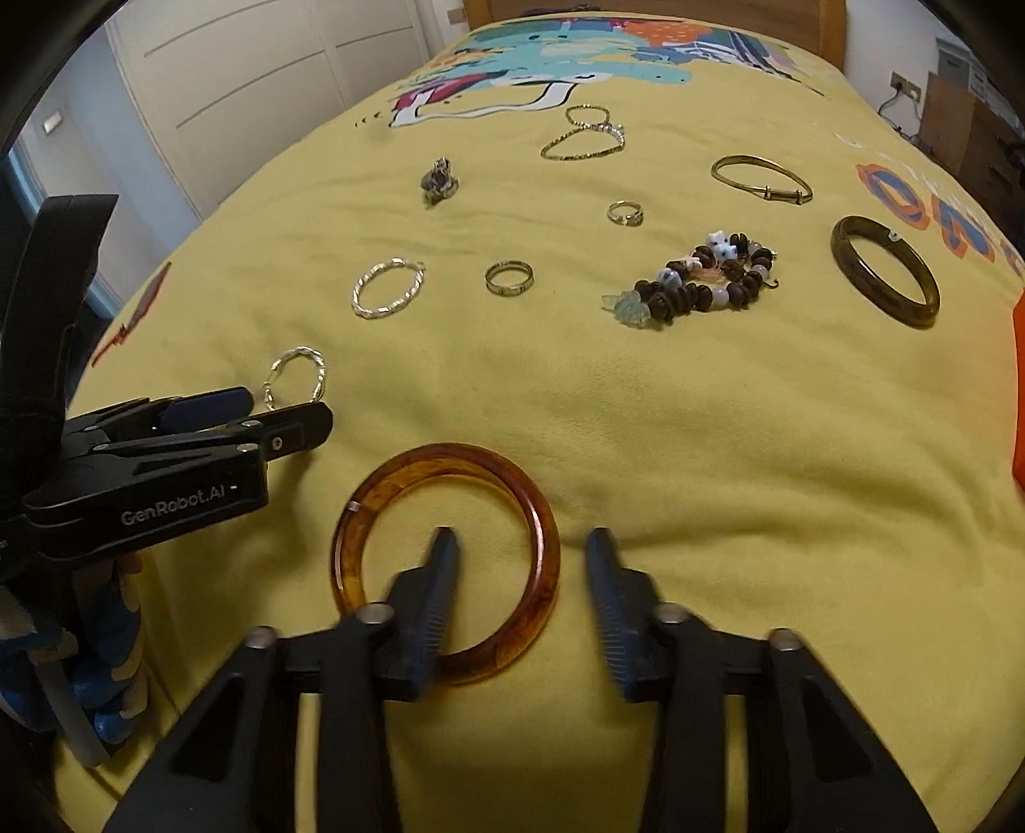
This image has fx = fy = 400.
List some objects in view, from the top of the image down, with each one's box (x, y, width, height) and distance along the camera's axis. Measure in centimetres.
silver gemstone ring: [421, 158, 38, 47]; 21.8 cm
silver band ring: [607, 200, 37, 27]; 16.8 cm
brown beaded bracelet: [602, 231, 178, 97]; 14.3 cm
amber bangle: [331, 443, 230, 242]; 12.5 cm

